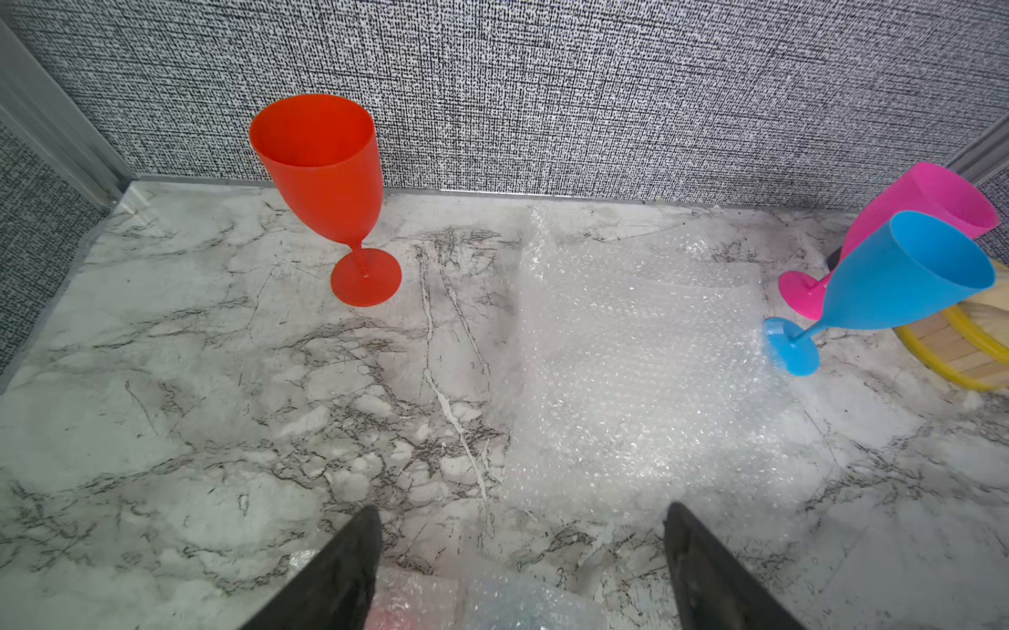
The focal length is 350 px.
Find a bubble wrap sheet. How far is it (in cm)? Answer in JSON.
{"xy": [646, 401], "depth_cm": 36.7}
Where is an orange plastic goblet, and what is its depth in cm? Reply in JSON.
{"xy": [313, 138], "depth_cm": 28.3}
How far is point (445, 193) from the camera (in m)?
0.469
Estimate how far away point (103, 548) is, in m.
0.256
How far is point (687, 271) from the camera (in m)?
0.456
